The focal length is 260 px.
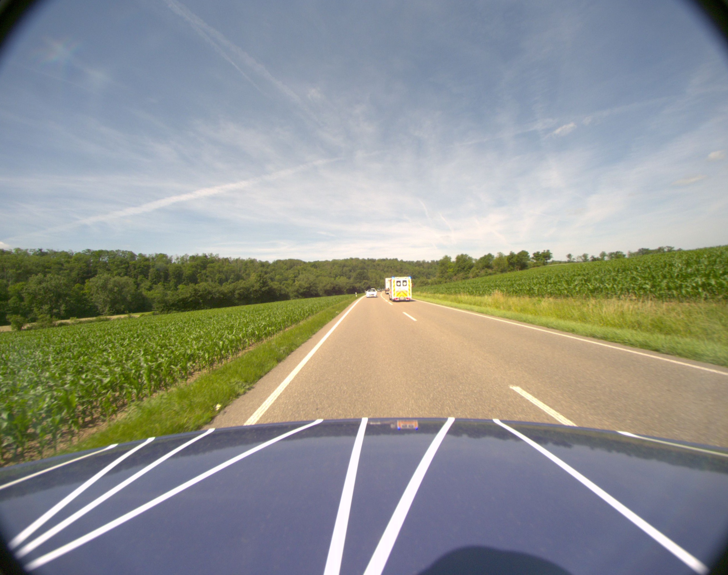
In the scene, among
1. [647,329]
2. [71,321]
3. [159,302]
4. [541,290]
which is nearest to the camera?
[647,329]

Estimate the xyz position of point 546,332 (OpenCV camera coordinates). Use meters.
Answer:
(6.12, 1.43, 8.66)

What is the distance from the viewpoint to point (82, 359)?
10.8 metres

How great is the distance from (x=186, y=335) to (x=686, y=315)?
2013cm

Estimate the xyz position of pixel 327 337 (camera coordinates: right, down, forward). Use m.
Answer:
(-1.30, 1.63, 8.85)

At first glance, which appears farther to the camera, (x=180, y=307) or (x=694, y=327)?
(x=180, y=307)

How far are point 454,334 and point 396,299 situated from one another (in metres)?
17.1

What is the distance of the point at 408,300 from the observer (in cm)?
3039

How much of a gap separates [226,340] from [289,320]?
718 centimetres

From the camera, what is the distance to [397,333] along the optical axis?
30.3ft

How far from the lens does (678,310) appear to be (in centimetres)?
847

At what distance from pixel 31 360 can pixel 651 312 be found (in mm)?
22961

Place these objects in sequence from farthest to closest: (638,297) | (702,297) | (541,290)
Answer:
(541,290) → (638,297) → (702,297)

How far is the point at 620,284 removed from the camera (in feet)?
41.0

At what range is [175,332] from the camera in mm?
17163

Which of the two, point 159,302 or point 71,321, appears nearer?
point 71,321

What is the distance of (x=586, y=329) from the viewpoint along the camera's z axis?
27.0 ft

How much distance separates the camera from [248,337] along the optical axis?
11.4 m

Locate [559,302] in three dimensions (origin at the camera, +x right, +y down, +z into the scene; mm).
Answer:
(10658, 657, 14041)

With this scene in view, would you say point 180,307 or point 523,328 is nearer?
point 523,328

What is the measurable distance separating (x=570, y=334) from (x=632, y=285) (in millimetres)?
7382

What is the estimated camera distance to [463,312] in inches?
628

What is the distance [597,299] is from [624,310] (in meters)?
3.90
